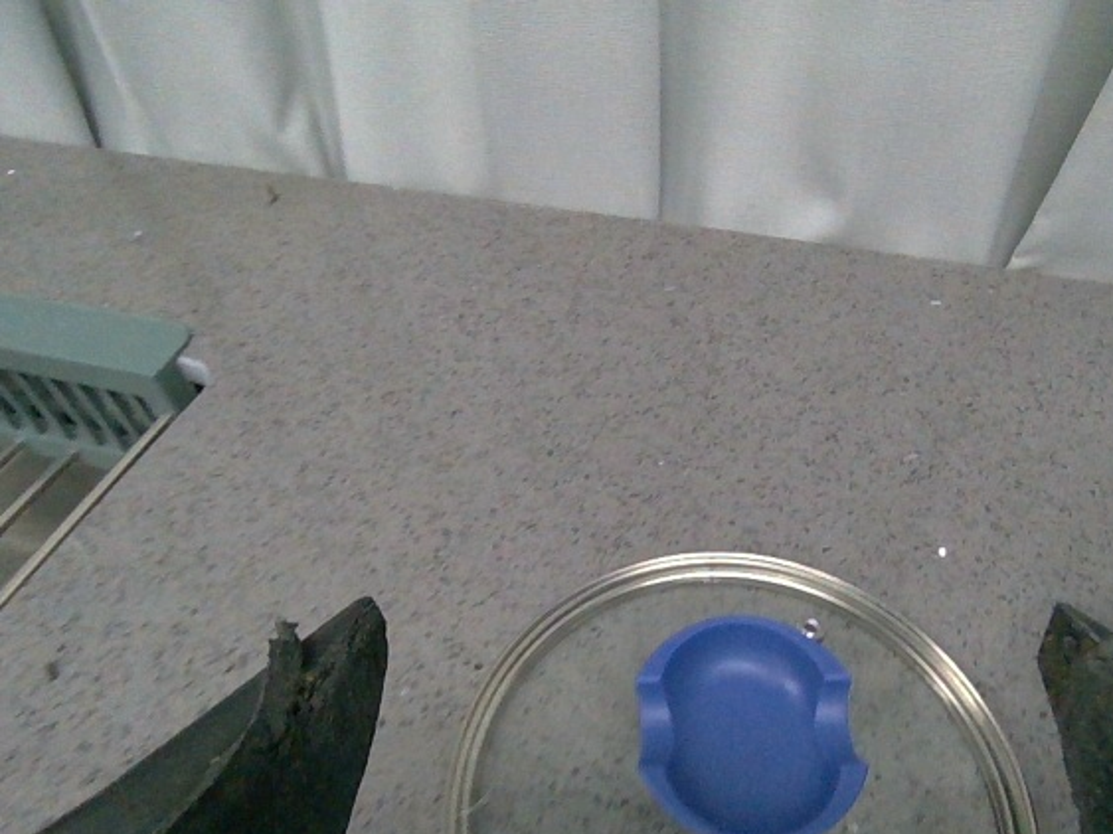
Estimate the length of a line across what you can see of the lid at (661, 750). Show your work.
Actual size: about 16.6 cm
Edge pixels: (457, 750), (1009, 750)
Size in the image = 1009 - 457 = 552 px
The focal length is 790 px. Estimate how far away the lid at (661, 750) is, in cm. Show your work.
Depth = focal length * actual size / size in the image = 790 * 16.6 / 552 = 23.8 cm
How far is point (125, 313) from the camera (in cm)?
40.1
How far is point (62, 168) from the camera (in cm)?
50.5
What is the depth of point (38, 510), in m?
0.375
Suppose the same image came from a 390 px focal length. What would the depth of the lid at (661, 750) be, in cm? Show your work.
Depth = focal length * actual size / size in the image = 390 * 16.6 / 552 = 11.7 cm
